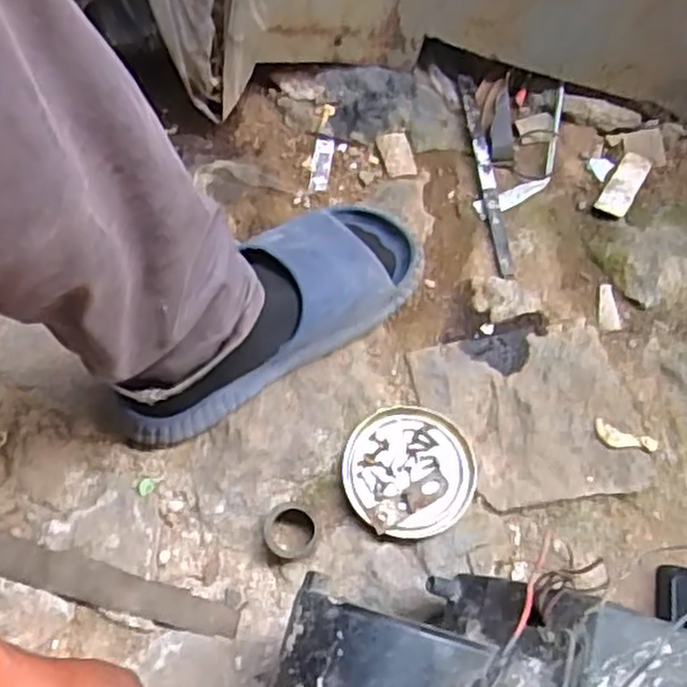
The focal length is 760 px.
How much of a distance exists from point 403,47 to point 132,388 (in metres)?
0.422

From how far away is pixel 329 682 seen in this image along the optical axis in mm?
407

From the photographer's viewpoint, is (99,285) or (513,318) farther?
(513,318)

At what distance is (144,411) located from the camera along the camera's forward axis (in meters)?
0.579

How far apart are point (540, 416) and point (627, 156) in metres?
0.297

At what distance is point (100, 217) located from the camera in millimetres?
363

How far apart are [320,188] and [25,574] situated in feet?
1.351

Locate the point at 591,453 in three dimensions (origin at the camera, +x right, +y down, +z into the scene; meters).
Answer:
(0.203, 0.090, 0.621)

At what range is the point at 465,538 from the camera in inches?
23.60

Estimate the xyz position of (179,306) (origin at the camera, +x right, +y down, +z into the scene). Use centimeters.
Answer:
(-9.8, -2.2, 45.3)

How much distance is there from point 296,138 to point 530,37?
241 mm

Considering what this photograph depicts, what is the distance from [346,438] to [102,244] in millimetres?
306

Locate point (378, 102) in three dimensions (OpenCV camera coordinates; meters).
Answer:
(0.034, -0.235, 0.734)

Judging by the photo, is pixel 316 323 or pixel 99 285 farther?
pixel 316 323

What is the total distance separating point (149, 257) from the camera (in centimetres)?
41.6

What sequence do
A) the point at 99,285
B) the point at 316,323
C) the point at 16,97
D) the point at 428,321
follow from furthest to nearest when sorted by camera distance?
1. the point at 428,321
2. the point at 316,323
3. the point at 99,285
4. the point at 16,97

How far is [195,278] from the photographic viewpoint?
1.508ft

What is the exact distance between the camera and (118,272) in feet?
1.314

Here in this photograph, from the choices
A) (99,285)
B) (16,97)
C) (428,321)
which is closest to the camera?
(16,97)

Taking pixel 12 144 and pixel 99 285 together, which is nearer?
pixel 12 144

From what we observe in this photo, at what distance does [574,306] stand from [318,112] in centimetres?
30.5

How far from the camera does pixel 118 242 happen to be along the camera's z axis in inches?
15.48

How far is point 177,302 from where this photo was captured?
44.9 centimetres
